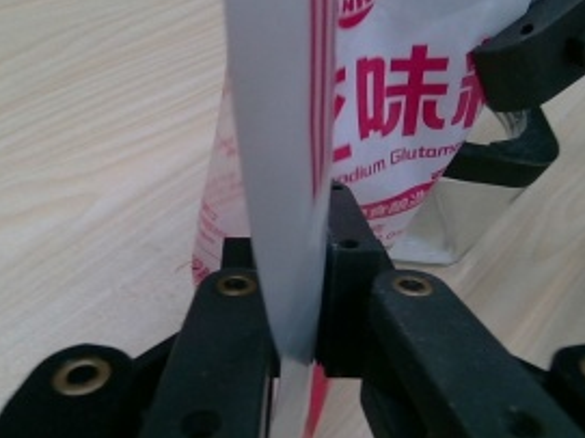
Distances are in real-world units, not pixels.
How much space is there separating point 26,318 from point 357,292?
16.1 cm

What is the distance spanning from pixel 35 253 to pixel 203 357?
0.17 meters

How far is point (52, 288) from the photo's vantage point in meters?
0.20

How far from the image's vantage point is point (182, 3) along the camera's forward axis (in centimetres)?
35.3

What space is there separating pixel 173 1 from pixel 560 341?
13.28 inches

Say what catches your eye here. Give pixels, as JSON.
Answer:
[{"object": "white bag", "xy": [283, 173]}]

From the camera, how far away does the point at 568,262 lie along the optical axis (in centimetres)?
27.0

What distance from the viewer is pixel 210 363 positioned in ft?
0.20

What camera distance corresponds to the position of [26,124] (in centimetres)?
24.7

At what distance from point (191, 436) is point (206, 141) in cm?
23.1

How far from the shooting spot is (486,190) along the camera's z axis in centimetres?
19.5

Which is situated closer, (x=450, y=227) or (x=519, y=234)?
(x=450, y=227)

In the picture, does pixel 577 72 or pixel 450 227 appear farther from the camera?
pixel 450 227

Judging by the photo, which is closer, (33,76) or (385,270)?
(385,270)

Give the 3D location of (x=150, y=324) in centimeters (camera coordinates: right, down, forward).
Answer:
(-6.0, 4.5, 19.5)

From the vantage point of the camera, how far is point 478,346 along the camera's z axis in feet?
0.21

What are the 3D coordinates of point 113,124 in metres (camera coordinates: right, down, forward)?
(-0.102, -0.054, 0.261)

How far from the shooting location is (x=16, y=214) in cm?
21.2
